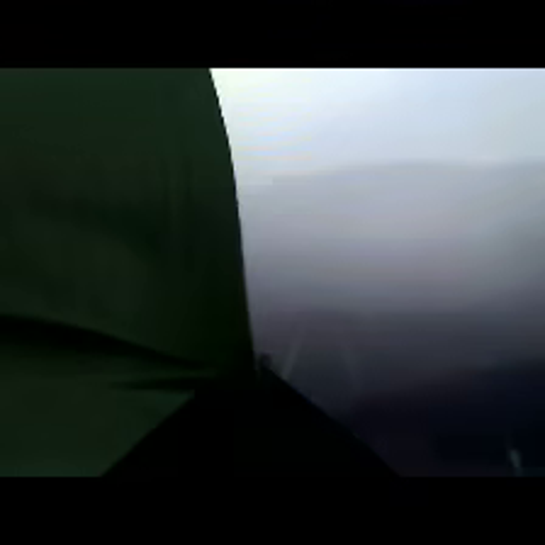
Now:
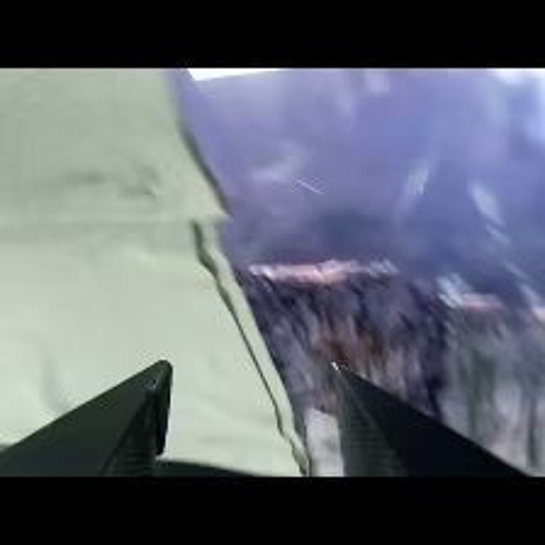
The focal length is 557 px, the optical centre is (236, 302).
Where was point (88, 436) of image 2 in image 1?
on the gripper
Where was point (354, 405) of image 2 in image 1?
on the gripper
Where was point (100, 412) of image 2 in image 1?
on the gripper
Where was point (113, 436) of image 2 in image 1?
on the gripper
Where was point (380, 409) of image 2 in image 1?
on the gripper
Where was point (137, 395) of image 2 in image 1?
on the gripper
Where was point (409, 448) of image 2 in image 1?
on the gripper
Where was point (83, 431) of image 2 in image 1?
on the gripper
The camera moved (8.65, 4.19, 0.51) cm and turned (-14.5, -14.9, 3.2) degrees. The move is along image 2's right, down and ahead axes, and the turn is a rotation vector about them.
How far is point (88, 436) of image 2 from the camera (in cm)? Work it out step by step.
Same point in image 1: it moves with the camera, so can't triangulate
Depth by eye ≈ 13.7 cm
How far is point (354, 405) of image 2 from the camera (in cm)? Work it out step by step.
Same point in image 1: it moves with the camera, so can't triangulate
Depth by eye ≈ 17.6 cm
